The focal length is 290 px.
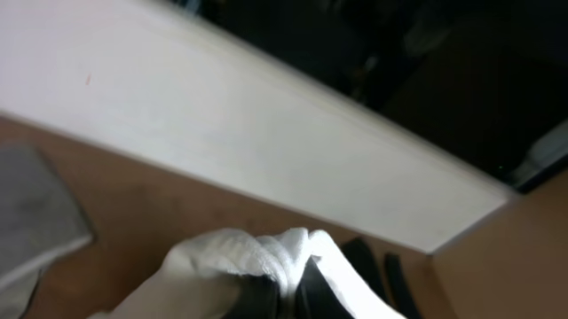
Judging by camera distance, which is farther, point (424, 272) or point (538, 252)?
point (424, 272)

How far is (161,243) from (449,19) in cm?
87.2

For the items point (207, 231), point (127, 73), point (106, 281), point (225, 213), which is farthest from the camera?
point (225, 213)

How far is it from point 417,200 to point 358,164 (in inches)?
11.12

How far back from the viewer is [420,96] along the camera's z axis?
0.810m

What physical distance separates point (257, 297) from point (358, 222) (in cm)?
99.2

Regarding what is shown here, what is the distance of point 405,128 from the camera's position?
0.835 meters

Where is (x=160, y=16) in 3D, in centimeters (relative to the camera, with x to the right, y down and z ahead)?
(-23.8, -27.2, 54.1)

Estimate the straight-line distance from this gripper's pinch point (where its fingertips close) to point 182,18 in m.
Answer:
0.578

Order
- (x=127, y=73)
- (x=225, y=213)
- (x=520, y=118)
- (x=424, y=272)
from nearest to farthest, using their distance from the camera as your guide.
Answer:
(x=127, y=73)
(x=225, y=213)
(x=520, y=118)
(x=424, y=272)

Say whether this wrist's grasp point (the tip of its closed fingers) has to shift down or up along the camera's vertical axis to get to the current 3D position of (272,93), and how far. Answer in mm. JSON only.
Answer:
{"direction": "up", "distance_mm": 184}

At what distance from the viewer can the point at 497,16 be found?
2.376ft

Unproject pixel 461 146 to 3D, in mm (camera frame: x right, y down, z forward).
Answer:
(563, -43, 921)

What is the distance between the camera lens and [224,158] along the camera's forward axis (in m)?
0.762

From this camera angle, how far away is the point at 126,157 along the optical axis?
73.2 centimetres

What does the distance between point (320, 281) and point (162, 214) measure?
679mm

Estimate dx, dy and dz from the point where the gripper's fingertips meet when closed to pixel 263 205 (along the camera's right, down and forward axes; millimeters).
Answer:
(-68, 103, 774)

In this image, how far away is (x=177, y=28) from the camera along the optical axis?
0.556 meters

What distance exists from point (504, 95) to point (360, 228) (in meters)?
0.600

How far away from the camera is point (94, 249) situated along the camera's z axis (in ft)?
1.783

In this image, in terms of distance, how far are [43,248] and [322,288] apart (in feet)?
1.790

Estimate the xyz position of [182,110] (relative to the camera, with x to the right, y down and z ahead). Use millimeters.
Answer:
(-240, -115, 665)

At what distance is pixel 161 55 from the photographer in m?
0.585

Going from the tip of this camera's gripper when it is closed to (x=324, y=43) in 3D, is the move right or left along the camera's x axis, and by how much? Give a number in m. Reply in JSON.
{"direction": "right", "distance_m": 0.094}

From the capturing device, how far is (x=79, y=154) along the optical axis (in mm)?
670

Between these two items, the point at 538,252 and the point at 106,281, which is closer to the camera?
the point at 106,281
